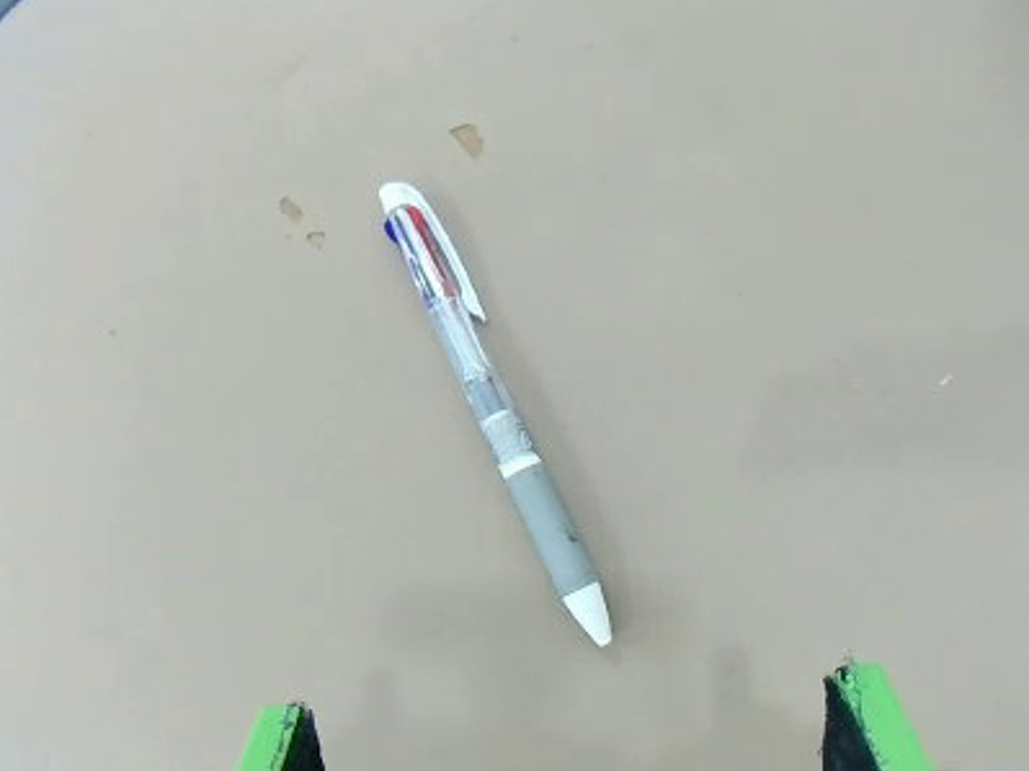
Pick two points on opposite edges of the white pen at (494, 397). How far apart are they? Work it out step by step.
Actual size ~ 14.2 cm
Opposite edges: (394, 182), (609, 643)
Size in pixels = sqrt((609 - 394)**2 + (643 - 182)**2) = 509 px
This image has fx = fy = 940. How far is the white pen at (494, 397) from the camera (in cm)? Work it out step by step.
Distance from the camera = focal length * actual size / size in pixels = 940 * 14.2 / 509 = 26.2 cm
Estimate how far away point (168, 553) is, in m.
0.269
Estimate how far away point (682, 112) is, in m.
0.255
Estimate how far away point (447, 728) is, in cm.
24.9
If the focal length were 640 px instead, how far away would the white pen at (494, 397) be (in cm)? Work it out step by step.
Distance from the camera = focal length * actual size / size in pixels = 640 * 14.2 / 509 = 17.9 cm
